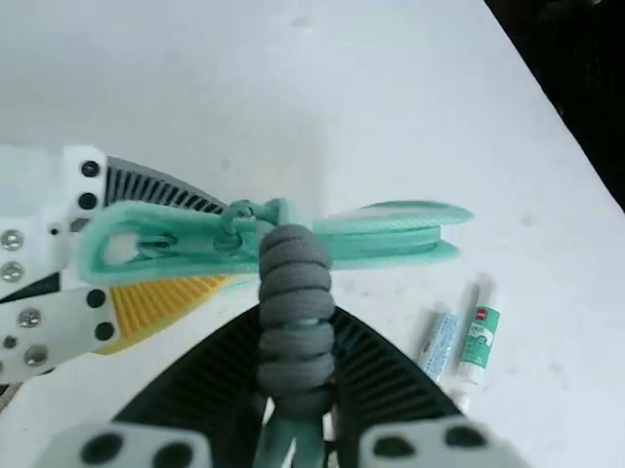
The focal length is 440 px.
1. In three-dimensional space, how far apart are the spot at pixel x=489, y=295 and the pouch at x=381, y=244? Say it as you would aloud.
Eleven inches.
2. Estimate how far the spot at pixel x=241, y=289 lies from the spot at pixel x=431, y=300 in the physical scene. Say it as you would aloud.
Six inches.
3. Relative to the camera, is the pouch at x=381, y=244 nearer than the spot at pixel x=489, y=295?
Yep.
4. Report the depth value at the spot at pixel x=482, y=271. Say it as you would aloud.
Fifteen inches.
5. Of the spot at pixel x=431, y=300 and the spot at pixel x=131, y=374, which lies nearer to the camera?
The spot at pixel x=131, y=374.
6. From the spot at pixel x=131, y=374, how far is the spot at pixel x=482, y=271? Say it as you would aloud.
Twelve inches.
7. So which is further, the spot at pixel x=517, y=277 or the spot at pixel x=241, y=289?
The spot at pixel x=517, y=277.
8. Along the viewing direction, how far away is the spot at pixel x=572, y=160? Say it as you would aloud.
Eighteen inches.
